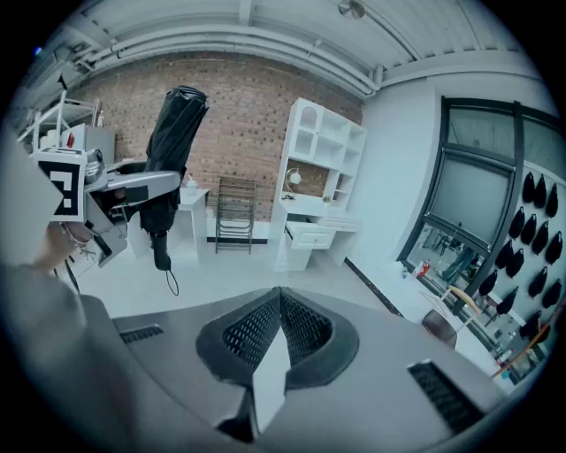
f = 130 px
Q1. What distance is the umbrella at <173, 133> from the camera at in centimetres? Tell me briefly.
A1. 13 cm from the camera.

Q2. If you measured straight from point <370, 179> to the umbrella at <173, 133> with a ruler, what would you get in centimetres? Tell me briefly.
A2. The distance is about 190 cm.

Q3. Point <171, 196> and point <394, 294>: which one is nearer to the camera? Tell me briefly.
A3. Point <171, 196>, it seems.

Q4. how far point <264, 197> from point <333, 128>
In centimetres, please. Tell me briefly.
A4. Roughly 129 cm in a straight line.

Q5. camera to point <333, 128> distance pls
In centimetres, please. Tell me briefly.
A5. Depth: 145 cm.

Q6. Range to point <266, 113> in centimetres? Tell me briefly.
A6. Depth: 127 cm.

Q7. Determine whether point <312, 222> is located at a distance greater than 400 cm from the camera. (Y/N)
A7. N

